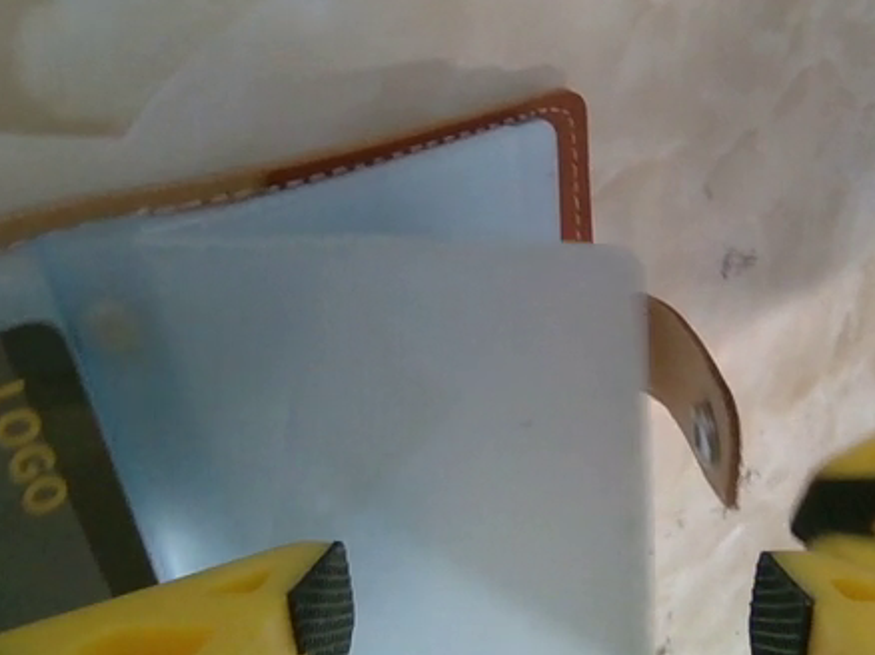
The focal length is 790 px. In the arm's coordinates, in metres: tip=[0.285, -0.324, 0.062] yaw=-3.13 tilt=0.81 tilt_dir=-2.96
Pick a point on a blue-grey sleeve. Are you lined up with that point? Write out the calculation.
Blue-grey sleeve: pixel (420, 412)
Spot straight below the gripper: (346, 450)
Gap right in the image ≈ 0.025 m
Gap up in the image ≈ -0.007 m (measured in the arm's xy plane; from this camera angle, the point appears above the landing spot)
Image right, in the arm's axes = (cos(yaw), sin(yaw)) = (cos(-3.13), sin(-3.13)) = (-1.000, -0.012)
Image up, in the arm's axes = (-sin(yaw), cos(yaw)) = (0.012, -1.000)
Move = gap right * image right + gap up * image up = 0.025 * (-1.000, -0.012) + (-0.007) * (0.012, -1.000) = (-0.025, 0.007) m
Goal = tip + move = (0.285, -0.324) + (-0.025, 0.007) = (0.260, -0.317) m
Distance to move = sqrt((-0.025)^2 + 0.007^2) = 0.026 m
Lined up (within 0.02 m)? 0.026 >= 0.02, so no
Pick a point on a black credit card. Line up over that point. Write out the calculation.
Black credit card: pixel (10, 472)
Spot straight below the gripper: (346, 450)
Gap right in the image ≈ -0.044 m
Gap up in the image ≈ 0.020 m (measured in the arm's xy plane; from this camera angle, the point appears below the landing spot)
Image right, in the arm's axes = (cos(yaw), sin(yaw)) = (cos(-3.13), sin(-3.13)) = (-1.000, -0.012)
Image up, in the arm's axes = (-sin(yaw), cos(yaw)) = (0.012, -1.000)
Move = gap right * image right + gap up * image up = -0.044 * (-1.000, -0.012) + 0.020 * (0.012, -1.000) = (0.044, -0.019) m
Goal = tip + move = (0.285, -0.324) + (0.044, -0.019) = (0.329, -0.343) m
Distance to move = sqrt(0.044^2 + (-0.019)^2) = 0.048 m
Lined up before the move (within 0.02 m)? 0.048 >= 0.02, so no
